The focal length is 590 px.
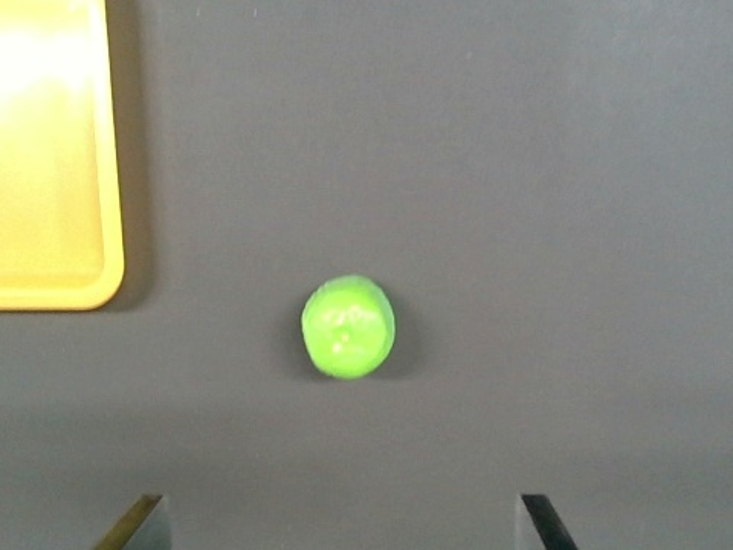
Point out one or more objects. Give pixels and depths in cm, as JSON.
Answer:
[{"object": "apple", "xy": [348, 327], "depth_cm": 42.1}]

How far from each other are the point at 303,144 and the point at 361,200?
0.063 m

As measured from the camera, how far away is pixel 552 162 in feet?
1.541

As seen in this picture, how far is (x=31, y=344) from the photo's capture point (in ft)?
1.610

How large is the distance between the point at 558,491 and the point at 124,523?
0.454 meters

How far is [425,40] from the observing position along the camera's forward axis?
1.507ft

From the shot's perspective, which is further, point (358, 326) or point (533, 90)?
point (533, 90)

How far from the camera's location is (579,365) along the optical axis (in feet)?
1.608

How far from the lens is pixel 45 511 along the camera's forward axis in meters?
0.510

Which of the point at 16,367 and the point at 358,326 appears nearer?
the point at 358,326

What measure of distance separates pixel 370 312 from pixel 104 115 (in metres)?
0.243

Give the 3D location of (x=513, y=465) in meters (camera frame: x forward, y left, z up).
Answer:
(0.502, -0.128, -0.165)

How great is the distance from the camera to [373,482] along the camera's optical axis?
505 millimetres

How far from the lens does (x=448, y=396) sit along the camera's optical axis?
49.4 cm

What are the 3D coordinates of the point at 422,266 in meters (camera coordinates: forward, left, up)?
(0.481, -0.045, 0.006)

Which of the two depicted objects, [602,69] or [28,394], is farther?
[28,394]

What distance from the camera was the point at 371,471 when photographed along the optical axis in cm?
50.4

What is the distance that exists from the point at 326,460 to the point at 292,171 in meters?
0.244
